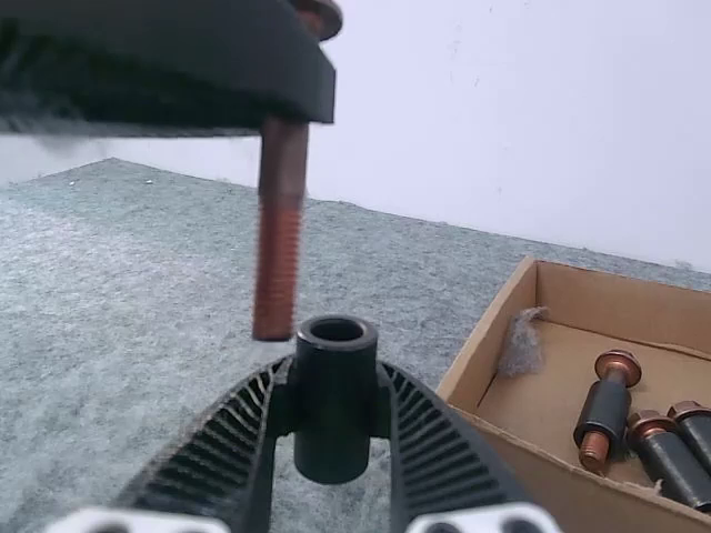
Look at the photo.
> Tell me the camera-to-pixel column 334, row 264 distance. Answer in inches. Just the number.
17.0
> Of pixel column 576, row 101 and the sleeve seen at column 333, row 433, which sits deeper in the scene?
pixel column 576, row 101
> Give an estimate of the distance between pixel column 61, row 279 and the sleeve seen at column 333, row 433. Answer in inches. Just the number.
14.7
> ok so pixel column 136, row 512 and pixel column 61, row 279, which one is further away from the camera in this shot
pixel column 61, row 279
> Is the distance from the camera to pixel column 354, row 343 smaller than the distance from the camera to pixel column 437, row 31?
Yes
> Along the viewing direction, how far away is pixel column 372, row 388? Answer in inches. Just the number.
4.7
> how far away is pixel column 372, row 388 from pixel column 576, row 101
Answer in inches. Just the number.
14.4
